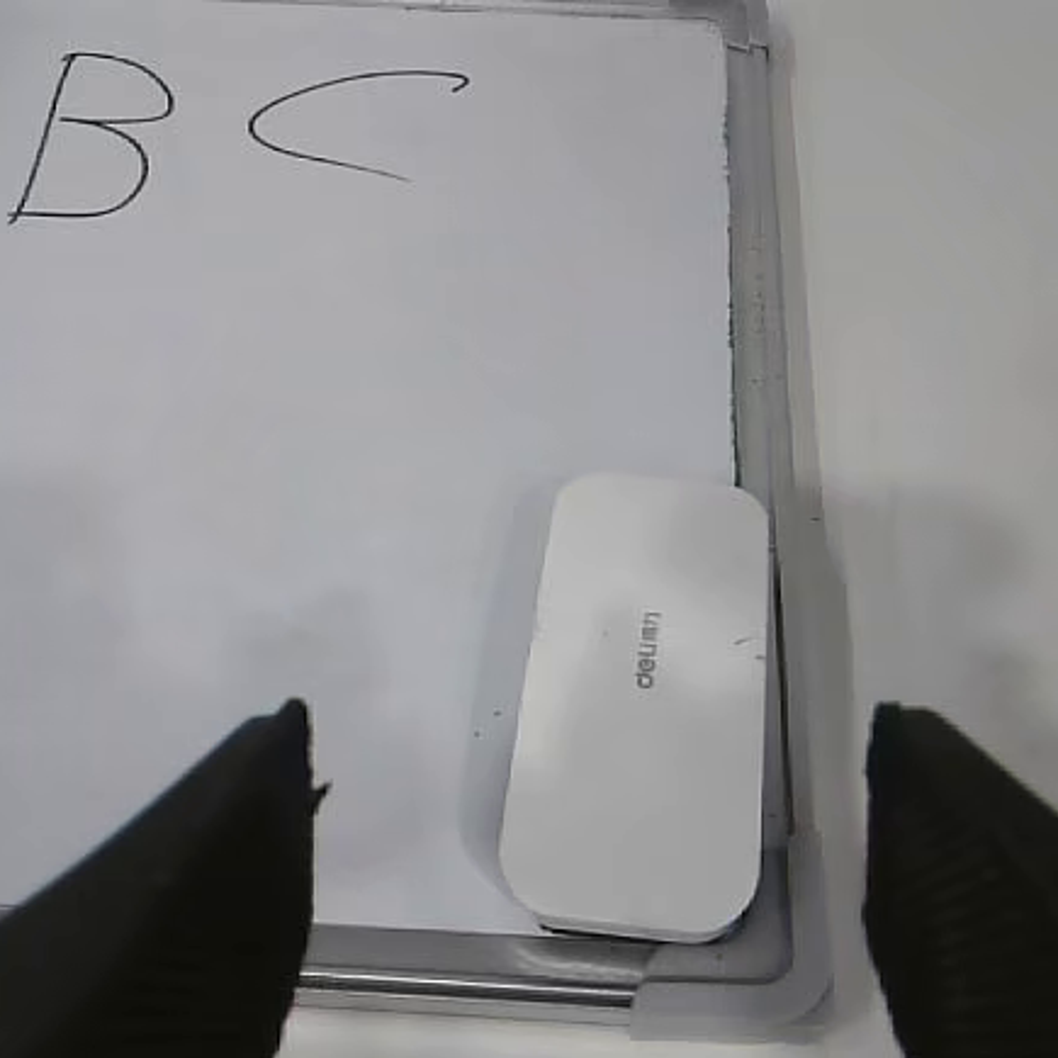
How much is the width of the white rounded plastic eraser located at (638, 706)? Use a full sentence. Width-wise, the white rounded plastic eraser located at (638, 706) comes in at 6.0 centimeters.
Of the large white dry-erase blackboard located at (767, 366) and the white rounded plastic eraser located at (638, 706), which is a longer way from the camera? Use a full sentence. Ranking the large white dry-erase blackboard located at (767, 366) and the white rounded plastic eraser located at (638, 706) by depth, the farther comes out as the large white dry-erase blackboard.
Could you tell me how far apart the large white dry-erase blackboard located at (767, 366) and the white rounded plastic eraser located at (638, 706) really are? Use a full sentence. As the crow flies, the large white dry-erase blackboard located at (767, 366) to the white rounded plastic eraser located at (638, 706) is 16.7 centimeters.
